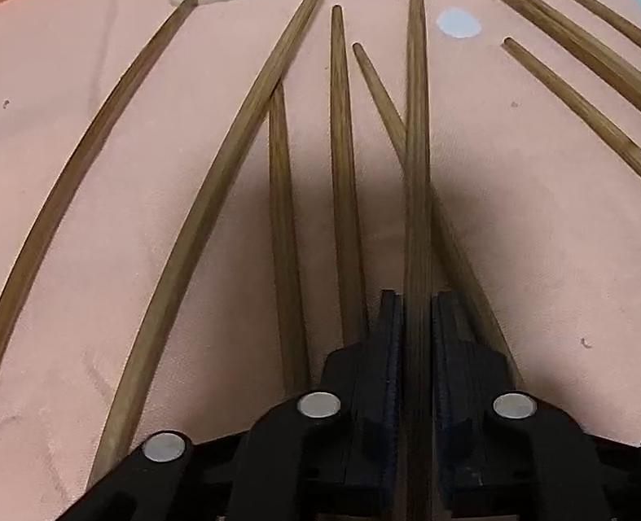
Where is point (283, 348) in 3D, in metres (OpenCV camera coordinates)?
(-0.010, 0.023, 0.129)

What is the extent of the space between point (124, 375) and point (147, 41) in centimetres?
14.5

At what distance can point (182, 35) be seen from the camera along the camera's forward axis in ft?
0.65

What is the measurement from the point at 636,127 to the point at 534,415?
0.460 ft

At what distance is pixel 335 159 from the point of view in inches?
6.16

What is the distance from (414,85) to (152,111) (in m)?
0.10

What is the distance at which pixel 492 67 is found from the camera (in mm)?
175

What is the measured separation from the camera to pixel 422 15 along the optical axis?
0.623 feet

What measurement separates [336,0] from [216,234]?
0.13 metres

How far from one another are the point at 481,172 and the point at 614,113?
6.5 centimetres

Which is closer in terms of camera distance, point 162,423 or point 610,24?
point 162,423

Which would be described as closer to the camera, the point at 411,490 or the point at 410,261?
the point at 411,490

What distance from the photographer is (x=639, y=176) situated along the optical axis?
0.474ft

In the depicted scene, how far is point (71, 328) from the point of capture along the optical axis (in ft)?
0.45

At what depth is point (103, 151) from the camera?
169mm

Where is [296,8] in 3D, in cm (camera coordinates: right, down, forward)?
(-1.4, -11.0, 20.2)

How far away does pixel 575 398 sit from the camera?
0.377 feet

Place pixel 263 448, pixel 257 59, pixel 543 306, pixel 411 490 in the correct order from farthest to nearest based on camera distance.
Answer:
1. pixel 257 59
2. pixel 543 306
3. pixel 411 490
4. pixel 263 448

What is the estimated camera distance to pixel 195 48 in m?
0.19

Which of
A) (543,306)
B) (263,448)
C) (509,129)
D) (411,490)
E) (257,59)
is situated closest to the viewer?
(263,448)

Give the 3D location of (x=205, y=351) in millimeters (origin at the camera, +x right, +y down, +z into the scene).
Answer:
(-31, 25, 132)

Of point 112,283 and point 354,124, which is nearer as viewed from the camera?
point 112,283

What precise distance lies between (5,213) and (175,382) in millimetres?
96
